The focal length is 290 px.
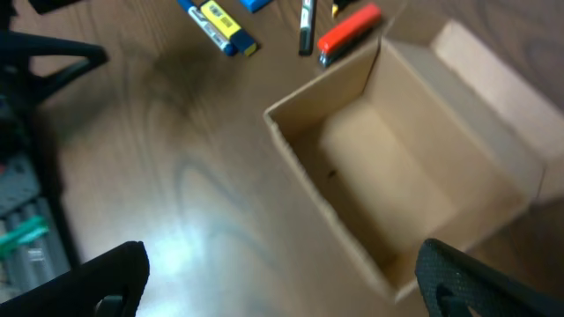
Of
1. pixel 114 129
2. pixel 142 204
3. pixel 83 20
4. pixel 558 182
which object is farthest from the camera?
pixel 83 20

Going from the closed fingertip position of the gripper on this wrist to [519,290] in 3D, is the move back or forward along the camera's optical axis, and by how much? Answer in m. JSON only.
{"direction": "back", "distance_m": 0.034}

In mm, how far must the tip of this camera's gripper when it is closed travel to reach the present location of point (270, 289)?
247

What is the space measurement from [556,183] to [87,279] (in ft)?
1.221

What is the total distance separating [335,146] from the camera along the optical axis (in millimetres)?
355

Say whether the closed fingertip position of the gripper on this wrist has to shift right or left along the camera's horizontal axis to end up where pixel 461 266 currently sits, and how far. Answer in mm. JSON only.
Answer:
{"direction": "right", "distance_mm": 47}

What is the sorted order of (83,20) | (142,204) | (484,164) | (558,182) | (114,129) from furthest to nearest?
(83,20) → (114,129) → (142,204) → (558,182) → (484,164)

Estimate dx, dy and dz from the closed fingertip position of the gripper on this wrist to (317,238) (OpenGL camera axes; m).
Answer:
(0.044, -0.057, -0.232)

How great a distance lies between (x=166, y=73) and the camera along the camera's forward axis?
0.408m

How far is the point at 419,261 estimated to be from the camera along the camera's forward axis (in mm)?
93

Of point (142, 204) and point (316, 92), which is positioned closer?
point (316, 92)

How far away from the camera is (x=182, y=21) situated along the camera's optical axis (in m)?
0.431

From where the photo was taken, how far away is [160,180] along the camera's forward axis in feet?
1.190

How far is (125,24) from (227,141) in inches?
10.39

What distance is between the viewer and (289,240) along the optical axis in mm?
329

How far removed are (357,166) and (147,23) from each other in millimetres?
380

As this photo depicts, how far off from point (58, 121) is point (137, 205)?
182mm

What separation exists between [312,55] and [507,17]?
0.877ft

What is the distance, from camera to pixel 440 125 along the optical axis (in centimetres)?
26.9

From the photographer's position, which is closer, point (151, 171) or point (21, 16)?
point (151, 171)

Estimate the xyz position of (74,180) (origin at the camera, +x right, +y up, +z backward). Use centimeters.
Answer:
(-27.1, -3.1, -37.4)

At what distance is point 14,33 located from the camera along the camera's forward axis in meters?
0.203

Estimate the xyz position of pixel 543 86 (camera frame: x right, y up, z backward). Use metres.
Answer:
(0.327, 0.088, -0.352)

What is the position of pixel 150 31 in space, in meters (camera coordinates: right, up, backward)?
(-0.197, 0.192, -0.432)

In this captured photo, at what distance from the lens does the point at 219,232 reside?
1.110 feet

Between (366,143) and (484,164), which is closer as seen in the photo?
(484,164)

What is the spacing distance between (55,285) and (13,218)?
39.8 centimetres
